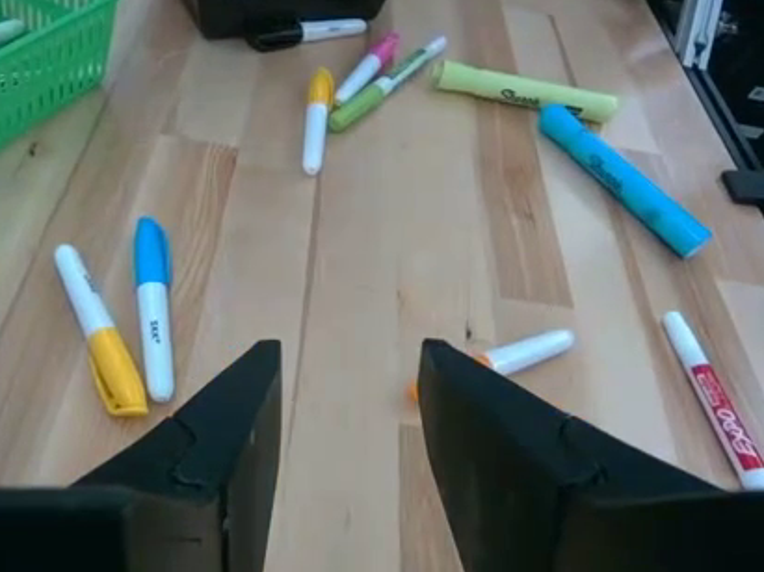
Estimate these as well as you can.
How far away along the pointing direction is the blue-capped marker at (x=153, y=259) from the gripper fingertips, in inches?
6.0 inches
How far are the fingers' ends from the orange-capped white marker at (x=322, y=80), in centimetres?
28.1 centimetres
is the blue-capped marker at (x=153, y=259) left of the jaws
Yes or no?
Yes
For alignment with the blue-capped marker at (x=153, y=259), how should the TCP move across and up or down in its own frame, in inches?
2.9 inches left and 1.2 inches down
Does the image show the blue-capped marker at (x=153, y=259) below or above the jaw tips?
Above
